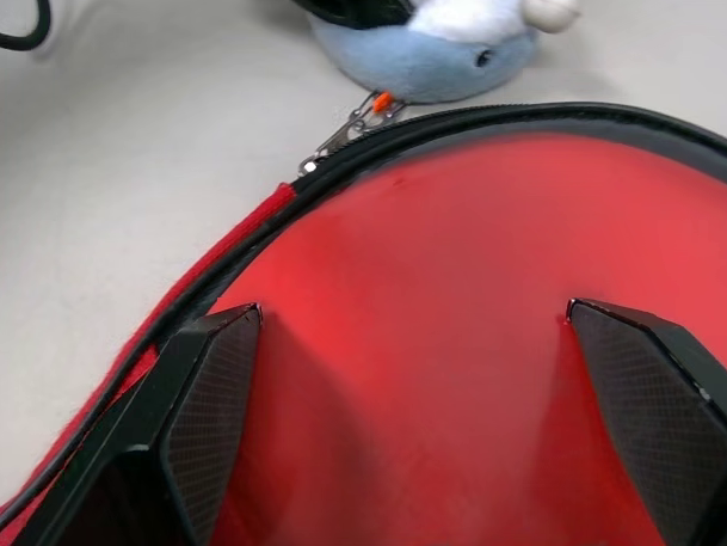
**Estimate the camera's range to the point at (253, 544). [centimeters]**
8.3cm

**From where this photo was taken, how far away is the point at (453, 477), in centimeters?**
8.9cm

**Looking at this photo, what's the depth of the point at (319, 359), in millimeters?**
101mm

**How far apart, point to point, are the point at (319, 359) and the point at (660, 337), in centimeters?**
6.3cm

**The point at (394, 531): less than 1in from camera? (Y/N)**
N

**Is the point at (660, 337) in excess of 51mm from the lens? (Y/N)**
Y

